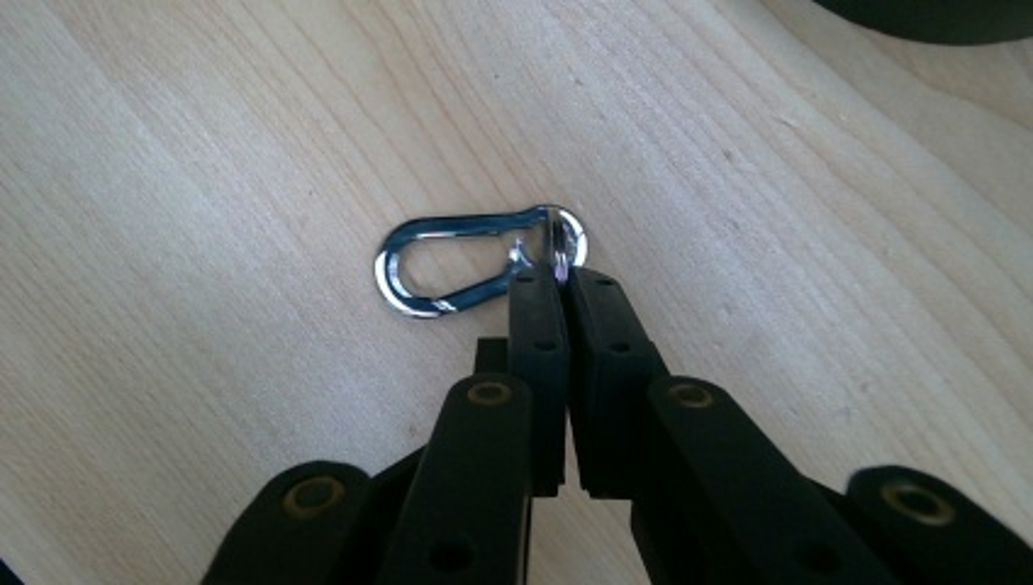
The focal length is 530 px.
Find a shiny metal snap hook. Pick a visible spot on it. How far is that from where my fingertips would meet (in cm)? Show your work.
Where the fingertips would meet: at (557, 323), depth ≈ 11.2 cm
Shiny metal snap hook: at (464, 225), depth ≈ 12.5 cm
Forward = object depth - fingertip depth = 12.5 - 11.2 = 1.3 cm
Right of the fingertips ≈ -2.1 cm
Down from the fingertips ≈ -2.2 cm
Straight-line distance = sqrt(forward^2 + right^2 + down^2) = sqrt(1.3^2 + (-2.1)^2 + (-2.2)^2) = 3.3 cm
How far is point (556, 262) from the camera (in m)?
0.13
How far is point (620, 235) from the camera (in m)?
0.13
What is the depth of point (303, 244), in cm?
12.4
